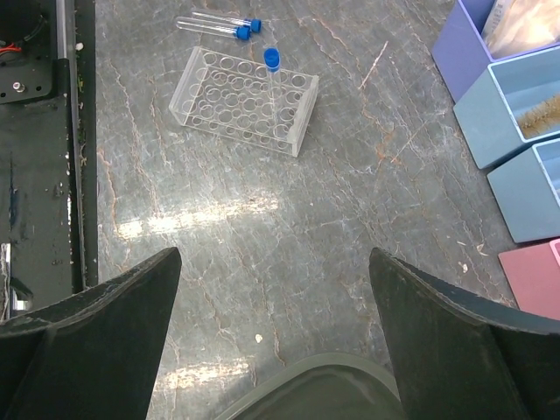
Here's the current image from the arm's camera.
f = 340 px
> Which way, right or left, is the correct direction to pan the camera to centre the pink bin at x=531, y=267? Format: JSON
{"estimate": "right"}
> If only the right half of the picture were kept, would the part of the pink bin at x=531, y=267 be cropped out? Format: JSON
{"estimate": "no"}
